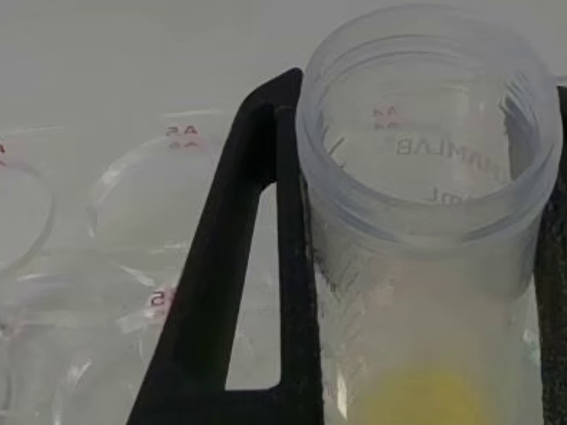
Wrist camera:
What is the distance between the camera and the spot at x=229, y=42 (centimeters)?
30.0 cm
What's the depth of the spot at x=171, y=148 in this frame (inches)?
10.8 in
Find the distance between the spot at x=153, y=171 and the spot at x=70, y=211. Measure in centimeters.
2.6 cm
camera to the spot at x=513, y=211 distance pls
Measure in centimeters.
10.4 cm
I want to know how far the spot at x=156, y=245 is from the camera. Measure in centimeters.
25.2 cm
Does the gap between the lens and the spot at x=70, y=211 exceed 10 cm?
yes
